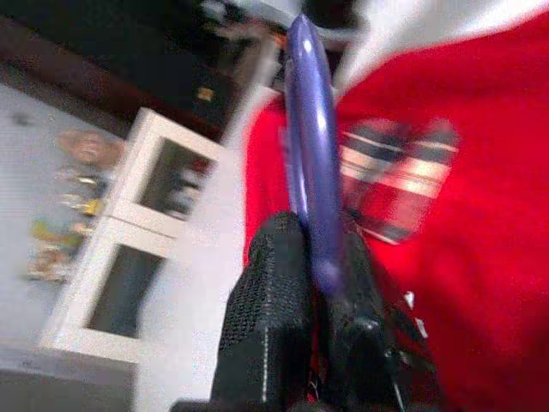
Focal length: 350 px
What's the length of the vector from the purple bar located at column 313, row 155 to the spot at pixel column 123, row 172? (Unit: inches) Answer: 43.2in
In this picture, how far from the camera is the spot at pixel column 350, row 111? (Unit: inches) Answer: 12.1in
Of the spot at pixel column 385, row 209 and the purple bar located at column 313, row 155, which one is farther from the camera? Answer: the spot at pixel column 385, row 209
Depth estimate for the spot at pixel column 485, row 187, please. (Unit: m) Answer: 0.191m
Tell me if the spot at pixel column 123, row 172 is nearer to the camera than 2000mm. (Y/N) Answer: Y
